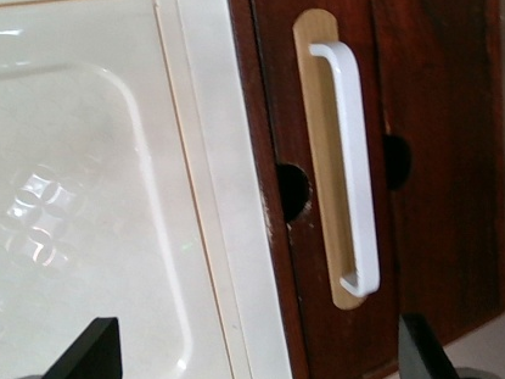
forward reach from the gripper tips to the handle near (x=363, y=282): 13.2 cm.
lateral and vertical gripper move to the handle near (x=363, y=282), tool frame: 5.9 cm right; 5.7 cm down.
